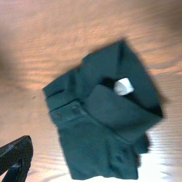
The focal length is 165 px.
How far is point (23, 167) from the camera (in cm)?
8.7
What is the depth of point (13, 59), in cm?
38.2
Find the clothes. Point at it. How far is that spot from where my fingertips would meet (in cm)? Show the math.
Where the fingertips would meet: pixel (112, 150), depth ≈ 9.5 cm
Clothes: pixel (105, 116), depth ≈ 27.3 cm
Ahead = object depth - fingertip depth = 27.3 - 9.5 = 17.8 cm
Right of the fingertips ≈ -1.3 cm
Down from the fingertips ≈ 0.9 cm
Distance = √(ahead² + right² + down²) = √(17.8² + (-1.3)² + 0.9²) = 17.9 cm
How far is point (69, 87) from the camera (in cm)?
29.4
